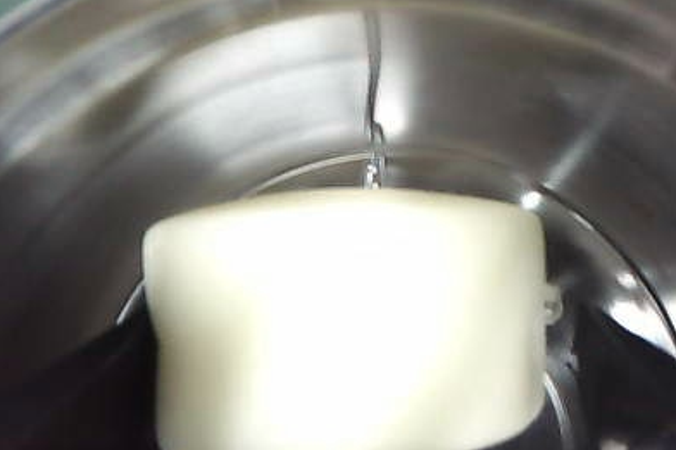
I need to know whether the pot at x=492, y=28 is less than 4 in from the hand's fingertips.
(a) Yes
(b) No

a

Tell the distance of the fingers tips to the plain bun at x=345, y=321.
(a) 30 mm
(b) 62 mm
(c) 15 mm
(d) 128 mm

a

